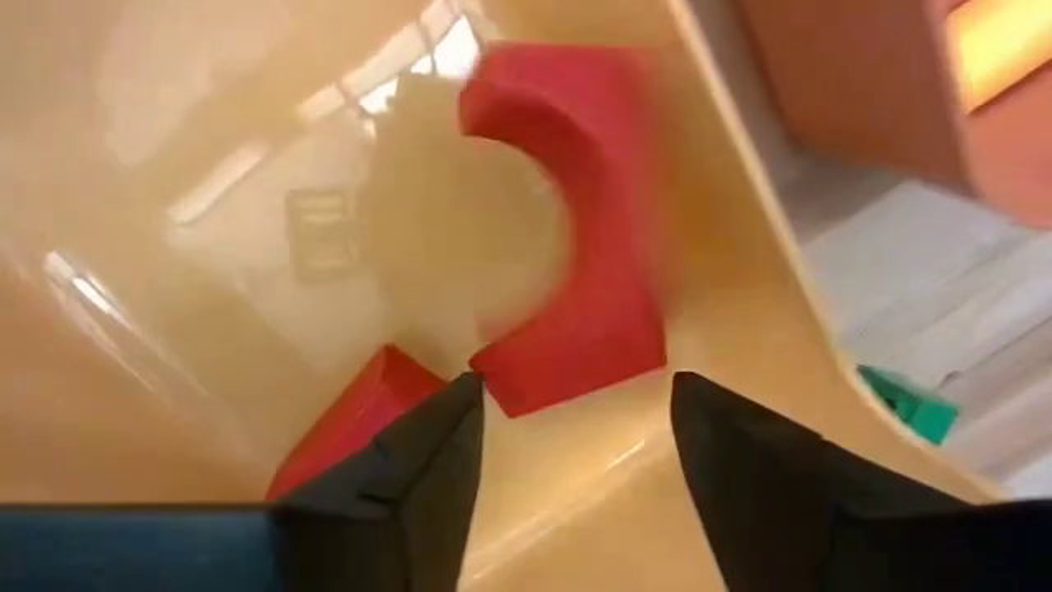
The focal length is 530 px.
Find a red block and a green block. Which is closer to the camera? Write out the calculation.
Red block: pixel (396, 383), depth ≈ 14.7 cm
Green block: pixel (929, 413), depth ≈ 19.4 cm
Comparison: 14.7 < 19.4
Answer: red block
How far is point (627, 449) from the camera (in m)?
0.205
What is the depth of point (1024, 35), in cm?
14.7
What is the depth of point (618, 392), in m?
0.197
